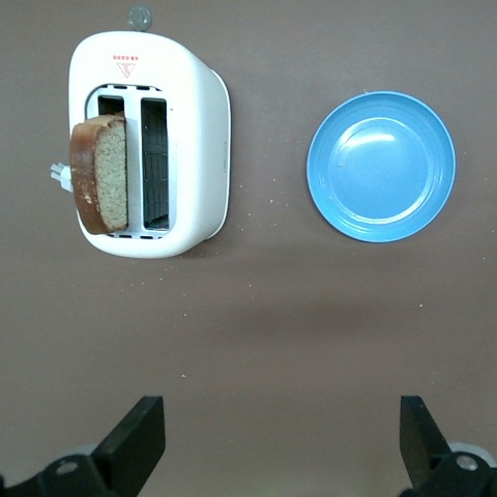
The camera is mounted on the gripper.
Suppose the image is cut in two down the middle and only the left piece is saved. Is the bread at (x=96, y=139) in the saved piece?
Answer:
yes
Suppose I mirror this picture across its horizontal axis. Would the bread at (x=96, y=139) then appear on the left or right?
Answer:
left
